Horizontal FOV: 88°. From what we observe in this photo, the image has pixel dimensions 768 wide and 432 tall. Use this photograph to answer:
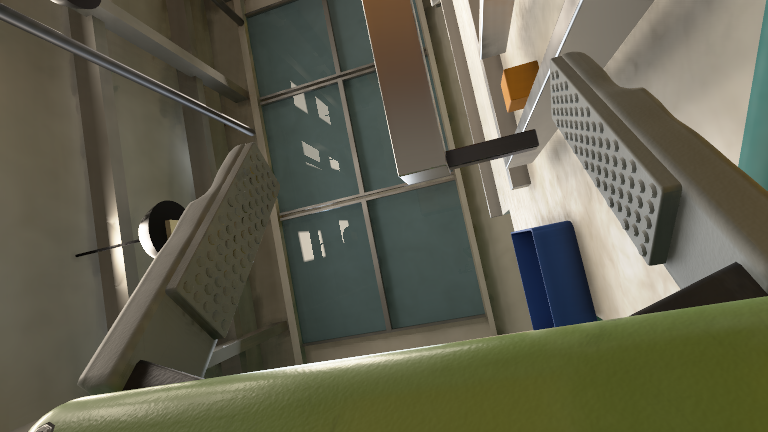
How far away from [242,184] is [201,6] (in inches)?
268.77

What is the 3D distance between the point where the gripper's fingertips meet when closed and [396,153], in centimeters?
25.6

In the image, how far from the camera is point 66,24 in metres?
3.49

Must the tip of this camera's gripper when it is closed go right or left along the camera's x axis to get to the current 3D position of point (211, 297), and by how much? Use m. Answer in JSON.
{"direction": "left", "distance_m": 0.051}

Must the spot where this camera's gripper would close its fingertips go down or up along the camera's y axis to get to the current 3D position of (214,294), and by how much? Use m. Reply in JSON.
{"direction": "down", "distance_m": 0.052}

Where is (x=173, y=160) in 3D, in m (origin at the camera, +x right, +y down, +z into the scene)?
(-2.355, -0.621, 4.436)

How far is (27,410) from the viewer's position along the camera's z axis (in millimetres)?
2587

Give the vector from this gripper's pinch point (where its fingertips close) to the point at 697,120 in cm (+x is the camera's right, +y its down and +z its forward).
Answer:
(18.6, -2.8, 10.0)

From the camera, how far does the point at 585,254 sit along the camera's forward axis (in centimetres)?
56.2

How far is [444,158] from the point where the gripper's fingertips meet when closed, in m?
0.25

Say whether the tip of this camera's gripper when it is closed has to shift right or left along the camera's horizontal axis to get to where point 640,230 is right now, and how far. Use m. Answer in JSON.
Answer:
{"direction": "right", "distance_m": 0.050}

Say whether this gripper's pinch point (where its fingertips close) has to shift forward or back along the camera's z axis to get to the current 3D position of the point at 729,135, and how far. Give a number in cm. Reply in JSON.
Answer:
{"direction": "forward", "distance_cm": 7.5}

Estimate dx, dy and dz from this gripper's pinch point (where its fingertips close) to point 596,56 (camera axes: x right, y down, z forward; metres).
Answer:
(0.143, -0.081, 0.134)

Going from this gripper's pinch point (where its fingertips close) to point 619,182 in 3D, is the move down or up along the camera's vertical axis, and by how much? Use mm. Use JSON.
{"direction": "down", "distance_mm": 23}

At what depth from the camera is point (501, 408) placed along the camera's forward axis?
0.134 ft

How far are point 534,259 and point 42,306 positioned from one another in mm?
3392

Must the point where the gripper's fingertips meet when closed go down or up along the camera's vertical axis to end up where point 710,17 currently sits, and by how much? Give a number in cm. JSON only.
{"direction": "up", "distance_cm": 7.5}

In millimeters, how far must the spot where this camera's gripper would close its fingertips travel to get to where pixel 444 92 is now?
5064

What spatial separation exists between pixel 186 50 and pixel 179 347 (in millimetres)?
5541

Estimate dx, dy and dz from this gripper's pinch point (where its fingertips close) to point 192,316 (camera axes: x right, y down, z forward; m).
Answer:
(-0.054, 0.056, -0.042)
